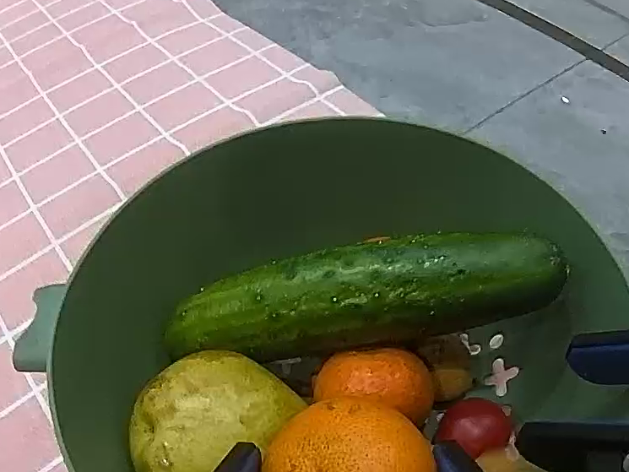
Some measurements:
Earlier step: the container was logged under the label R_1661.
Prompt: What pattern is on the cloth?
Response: It has a grid of white lines on pink.

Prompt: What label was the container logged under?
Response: The container was logged under R_1661.

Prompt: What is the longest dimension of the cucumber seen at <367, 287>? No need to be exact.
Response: It's 15 centimeters long.

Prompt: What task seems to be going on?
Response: The gripper seems to be picking up or placing an orange fruit among the produce.

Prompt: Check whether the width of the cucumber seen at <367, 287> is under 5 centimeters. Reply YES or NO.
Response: YES

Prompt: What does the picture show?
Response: A green container holding a cucumber and several round fruits sits near a pink checked cloth on a grey surface, with dark gripper parts at the edge of the view.

